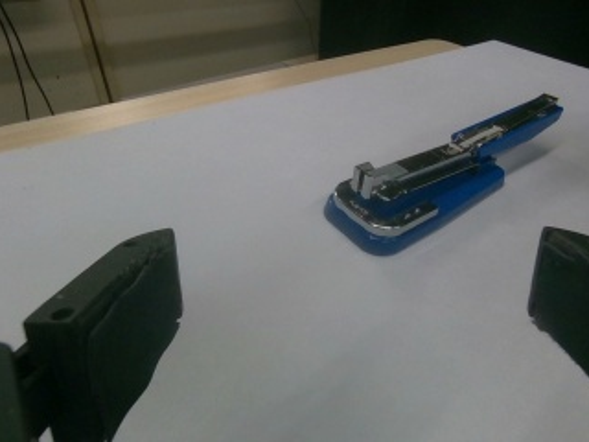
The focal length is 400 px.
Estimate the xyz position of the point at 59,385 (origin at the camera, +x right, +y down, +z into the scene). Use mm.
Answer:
(-36, 25, 62)

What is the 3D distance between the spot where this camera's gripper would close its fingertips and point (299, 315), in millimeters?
90

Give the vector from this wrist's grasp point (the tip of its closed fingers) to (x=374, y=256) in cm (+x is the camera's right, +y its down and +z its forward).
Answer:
(3.0, 1.3, 11.1)

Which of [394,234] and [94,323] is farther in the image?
[394,234]

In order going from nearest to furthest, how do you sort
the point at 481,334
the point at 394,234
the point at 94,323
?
1. the point at 94,323
2. the point at 481,334
3. the point at 394,234

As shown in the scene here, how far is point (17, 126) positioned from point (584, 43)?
0.88 metres

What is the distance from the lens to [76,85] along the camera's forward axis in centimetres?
129.1

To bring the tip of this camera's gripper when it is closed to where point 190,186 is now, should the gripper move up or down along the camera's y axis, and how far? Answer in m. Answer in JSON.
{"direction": "up", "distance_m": 0.031}

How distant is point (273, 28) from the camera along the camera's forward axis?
1604mm

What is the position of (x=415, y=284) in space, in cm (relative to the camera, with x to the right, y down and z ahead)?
(6.4, 3.4, 20.9)

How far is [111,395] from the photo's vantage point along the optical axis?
0.223 feet

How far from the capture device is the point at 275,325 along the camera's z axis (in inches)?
7.47

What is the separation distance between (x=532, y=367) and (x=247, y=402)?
12.6 centimetres

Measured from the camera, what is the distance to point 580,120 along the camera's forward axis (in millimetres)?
368

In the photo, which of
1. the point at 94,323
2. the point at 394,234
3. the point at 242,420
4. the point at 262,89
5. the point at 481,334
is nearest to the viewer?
the point at 94,323

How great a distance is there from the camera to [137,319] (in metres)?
0.07

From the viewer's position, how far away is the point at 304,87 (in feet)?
1.34

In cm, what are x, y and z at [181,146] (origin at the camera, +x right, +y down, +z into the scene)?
(-8.7, -5.8, 31.3)

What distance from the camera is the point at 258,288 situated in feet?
0.68

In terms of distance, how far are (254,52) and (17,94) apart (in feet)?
2.73

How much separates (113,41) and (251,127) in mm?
1202

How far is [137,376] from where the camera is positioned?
0.08 metres

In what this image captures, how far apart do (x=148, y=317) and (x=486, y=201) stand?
24.9 cm

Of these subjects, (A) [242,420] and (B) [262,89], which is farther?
(B) [262,89]

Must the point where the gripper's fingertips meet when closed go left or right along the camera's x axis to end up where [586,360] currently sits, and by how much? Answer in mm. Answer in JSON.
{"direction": "right", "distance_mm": 43}

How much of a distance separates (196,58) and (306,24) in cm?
51.9

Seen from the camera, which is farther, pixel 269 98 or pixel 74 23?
pixel 74 23
